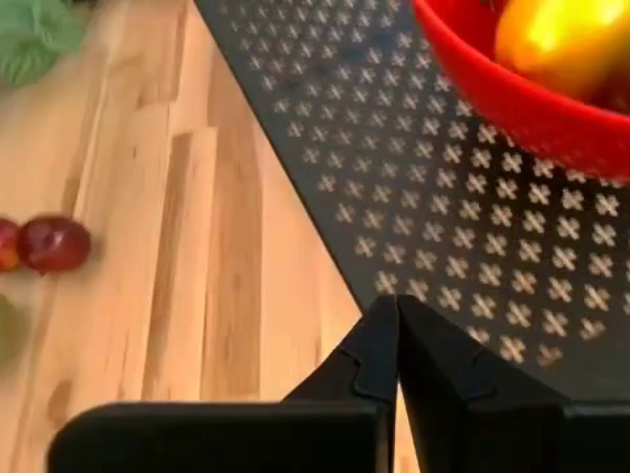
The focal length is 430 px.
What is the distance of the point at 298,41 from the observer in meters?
0.209

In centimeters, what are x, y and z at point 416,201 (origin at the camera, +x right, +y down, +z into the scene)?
(3.9, -1.3, 15.8)

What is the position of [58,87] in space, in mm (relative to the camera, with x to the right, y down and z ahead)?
(-266, -156, 472)

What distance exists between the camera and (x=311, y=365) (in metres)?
0.283

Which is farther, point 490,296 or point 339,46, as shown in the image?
point 339,46

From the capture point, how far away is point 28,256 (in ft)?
1.121

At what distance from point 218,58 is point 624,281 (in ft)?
1.323

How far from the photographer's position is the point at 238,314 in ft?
1.026

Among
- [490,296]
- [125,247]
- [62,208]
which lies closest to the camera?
[490,296]

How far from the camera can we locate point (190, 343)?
0.315 meters

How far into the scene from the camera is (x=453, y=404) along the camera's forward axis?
0.060m

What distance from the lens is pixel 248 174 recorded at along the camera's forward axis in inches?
14.17

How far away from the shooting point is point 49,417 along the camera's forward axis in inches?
12.75

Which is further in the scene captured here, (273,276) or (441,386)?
(273,276)

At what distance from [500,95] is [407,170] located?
0.231 ft

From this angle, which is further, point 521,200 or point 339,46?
point 339,46

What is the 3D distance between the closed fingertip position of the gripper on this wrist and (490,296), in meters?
0.047

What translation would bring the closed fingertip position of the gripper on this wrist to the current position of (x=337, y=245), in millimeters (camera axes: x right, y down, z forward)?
(-14, -15, 53)

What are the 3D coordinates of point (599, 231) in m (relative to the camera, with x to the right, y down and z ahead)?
(0.097, -0.002, 0.134)

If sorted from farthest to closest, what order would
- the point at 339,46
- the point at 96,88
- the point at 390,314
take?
the point at 96,88
the point at 339,46
the point at 390,314

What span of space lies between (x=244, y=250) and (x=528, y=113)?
0.862 ft

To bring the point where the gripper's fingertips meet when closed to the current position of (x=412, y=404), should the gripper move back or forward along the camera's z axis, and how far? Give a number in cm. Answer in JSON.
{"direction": "back", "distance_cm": 2.3}

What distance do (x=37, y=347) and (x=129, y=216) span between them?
12.0 centimetres

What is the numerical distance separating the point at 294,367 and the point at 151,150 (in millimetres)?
241

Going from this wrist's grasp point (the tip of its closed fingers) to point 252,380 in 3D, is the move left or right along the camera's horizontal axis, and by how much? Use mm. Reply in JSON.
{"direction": "left", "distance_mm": 64}

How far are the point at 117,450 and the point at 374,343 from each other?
0.154 feet

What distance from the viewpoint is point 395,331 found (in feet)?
0.265
